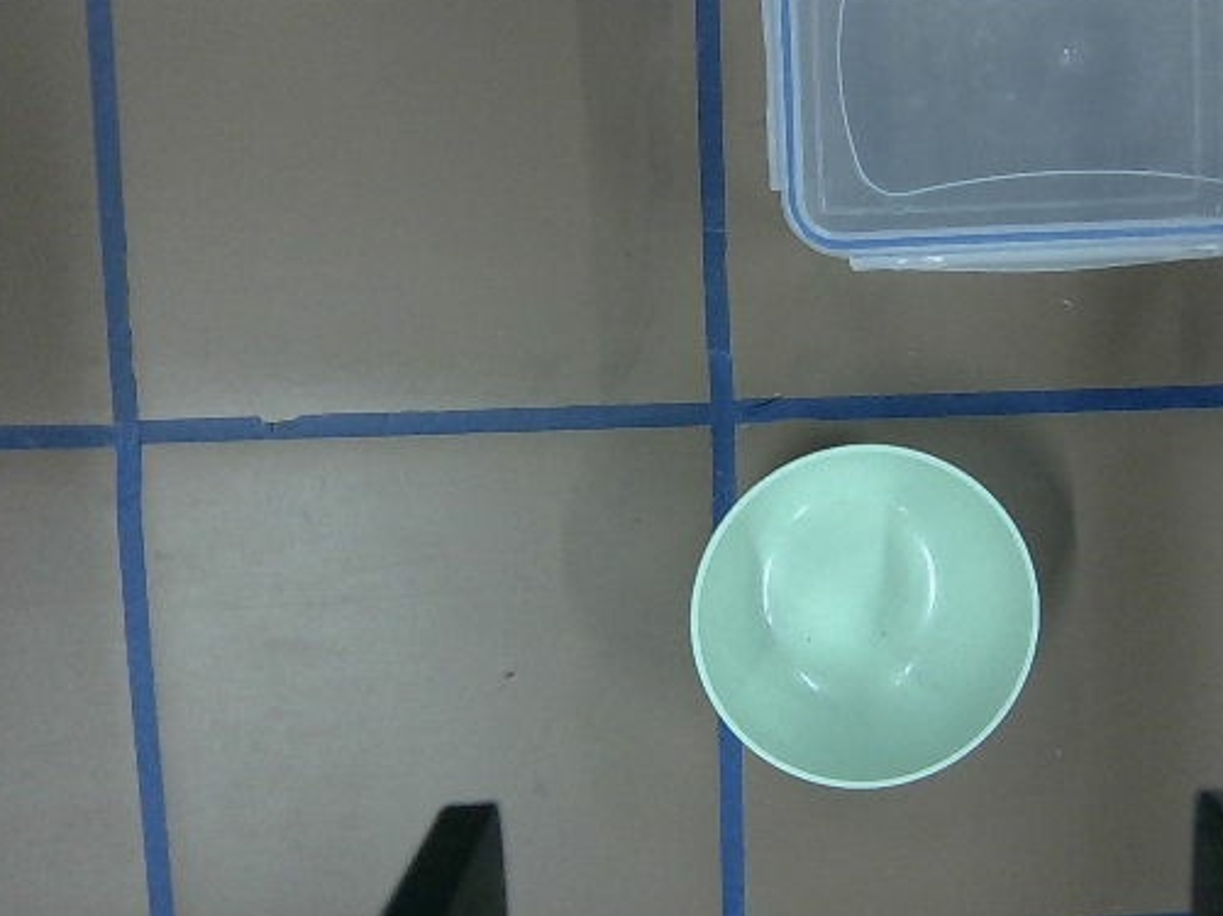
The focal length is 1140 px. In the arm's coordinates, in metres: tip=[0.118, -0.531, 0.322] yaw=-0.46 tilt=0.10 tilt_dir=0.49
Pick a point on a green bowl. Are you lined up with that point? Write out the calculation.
Green bowl: pixel (862, 594)
Where the gripper would land: (747, 536)
Error right in the picture ≈ 0.048 m
Error up in the picture ≈ -0.029 m
Picture right, in the arm's axes = (cos(yaw), sin(yaw)) = (cos(-0.46), sin(-0.46)) = (0.896, -0.444)
Picture up, in the arm's axes = (-sin(yaw), cos(yaw)) = (0.444, 0.896)
Move = error right × picture right + error up × picture up = 0.048 × (0.896, -0.444) + (-0.029) × (0.444, 0.896) = (0.030, -0.047) m
New position = tip + move = (0.118, -0.531) + (0.030, -0.047) = (0.148, -0.578) m
Length of the move = √(0.030² + (-0.047)²) = 0.056 m
Lined up (within 0.02 m)? 0.056 ≥ 0.02, so no
